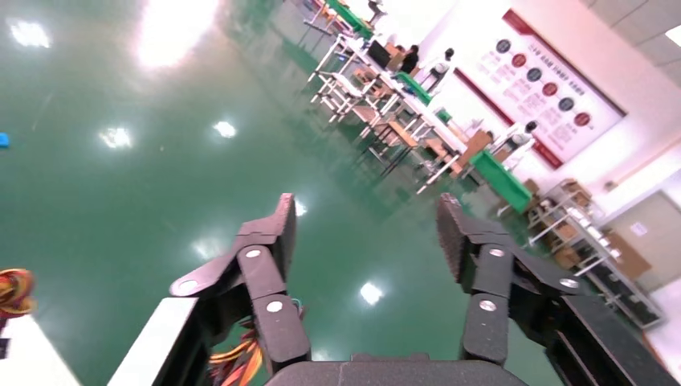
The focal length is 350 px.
Question: Camera-to-point at 139,275 range?
Answer: About 1.07 m.

Question: Can you tell how far the point at 613,184 is from the camera?
Answer: About 3.49 m.

Question: Estimate how far from the lens the point at 624,54 is.
Answer: About 3.33 m.

